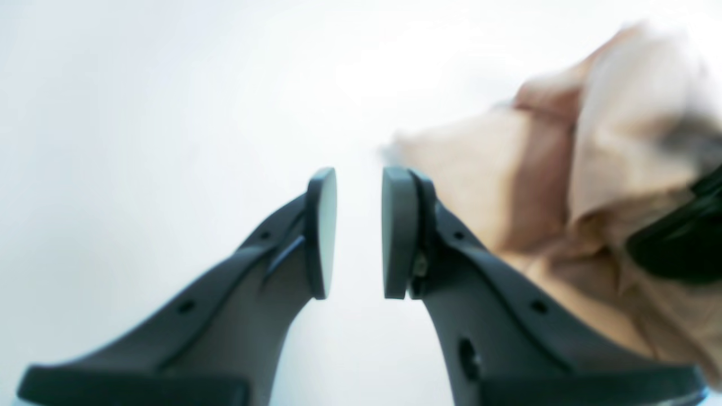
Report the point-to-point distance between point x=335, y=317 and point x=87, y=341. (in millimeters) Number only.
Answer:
131
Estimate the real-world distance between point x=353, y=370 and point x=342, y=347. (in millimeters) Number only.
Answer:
13
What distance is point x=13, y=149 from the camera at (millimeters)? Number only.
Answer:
201
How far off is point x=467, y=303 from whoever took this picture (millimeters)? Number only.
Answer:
75
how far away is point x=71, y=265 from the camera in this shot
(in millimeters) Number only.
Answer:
173
